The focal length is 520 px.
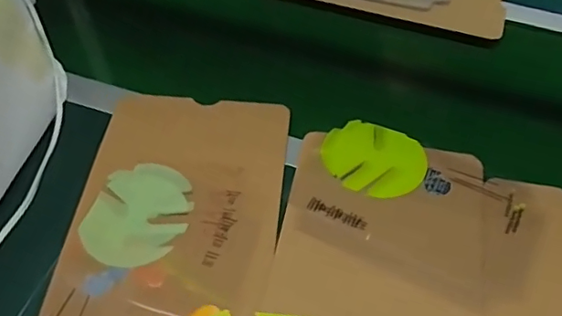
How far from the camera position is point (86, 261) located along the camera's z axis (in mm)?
463

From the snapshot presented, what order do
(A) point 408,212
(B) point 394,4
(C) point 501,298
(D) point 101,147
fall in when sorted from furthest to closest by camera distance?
(B) point 394,4, (D) point 101,147, (A) point 408,212, (C) point 501,298

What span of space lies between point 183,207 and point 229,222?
0.048 meters

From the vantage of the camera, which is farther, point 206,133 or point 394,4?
point 394,4

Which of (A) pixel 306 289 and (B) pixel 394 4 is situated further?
(B) pixel 394 4

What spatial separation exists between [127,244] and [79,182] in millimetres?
91

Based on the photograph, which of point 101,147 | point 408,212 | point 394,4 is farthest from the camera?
point 394,4

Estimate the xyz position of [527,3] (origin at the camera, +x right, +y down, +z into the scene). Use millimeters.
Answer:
(339, -209, 712)

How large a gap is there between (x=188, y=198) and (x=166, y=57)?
649mm

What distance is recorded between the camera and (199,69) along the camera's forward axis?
110.9 cm

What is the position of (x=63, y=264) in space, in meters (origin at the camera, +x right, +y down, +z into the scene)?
(-0.189, 0.095, 0.462)

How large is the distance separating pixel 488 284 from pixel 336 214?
15.2cm

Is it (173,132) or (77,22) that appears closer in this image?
(173,132)

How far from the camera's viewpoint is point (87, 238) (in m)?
0.475

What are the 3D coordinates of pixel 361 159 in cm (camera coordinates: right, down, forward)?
(8.4, 0.3, 53.1)

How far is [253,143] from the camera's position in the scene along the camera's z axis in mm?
545

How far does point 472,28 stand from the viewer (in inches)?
26.76

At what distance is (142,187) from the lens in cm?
51.3

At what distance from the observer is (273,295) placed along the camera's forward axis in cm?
44.3

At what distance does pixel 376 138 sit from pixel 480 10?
0.937 feet

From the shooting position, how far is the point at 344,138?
0.551m

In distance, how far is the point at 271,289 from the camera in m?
0.446

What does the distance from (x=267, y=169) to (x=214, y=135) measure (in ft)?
0.228
